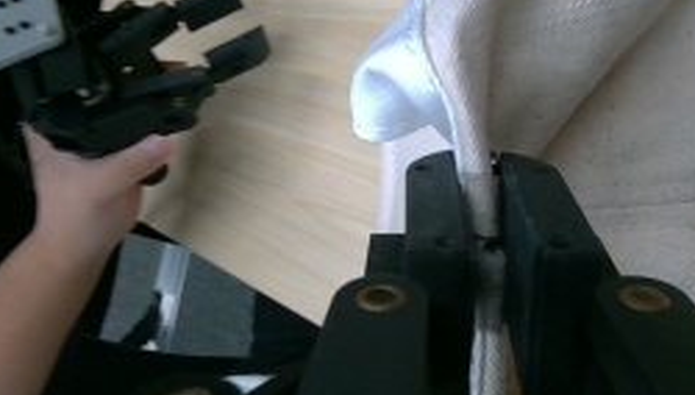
Which lies at a shorter distance from the camera: point x=126, y=329 or point x=276, y=210? Answer in a sentence.
Of point x=126, y=329 and point x=276, y=210, the shallower in depth is point x=276, y=210.
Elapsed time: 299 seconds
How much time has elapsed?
The elapsed time is 299 seconds.
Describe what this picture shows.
A black gripper pinches the edge of beige fabric with a white piece beside it over a light wooden table, while a person's hand holds another black mechanical device at the left.
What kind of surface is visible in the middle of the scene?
A light wood-grain tabletop
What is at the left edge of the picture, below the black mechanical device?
It is a person's bare hand and forearm.
In this image, which is closer: point x=535, y=343 or the bag @ x=615, y=40? Answer in a sentence.
From the camera's viewpoint, the closer of point x=535, y=343 and the bag @ x=615, y=40 is point x=535, y=343.
